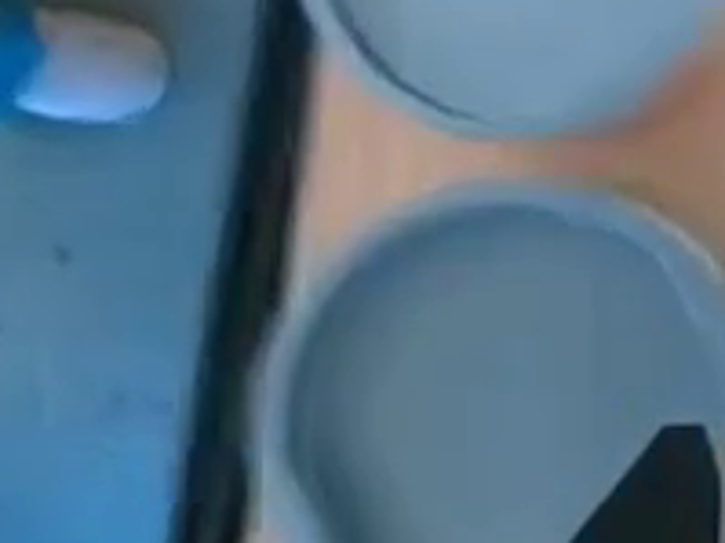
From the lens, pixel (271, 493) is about 15.5 centimeters away.
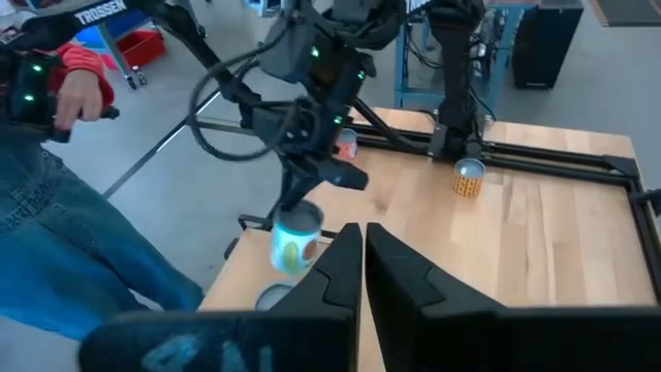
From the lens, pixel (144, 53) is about 356.1 centimeters away.
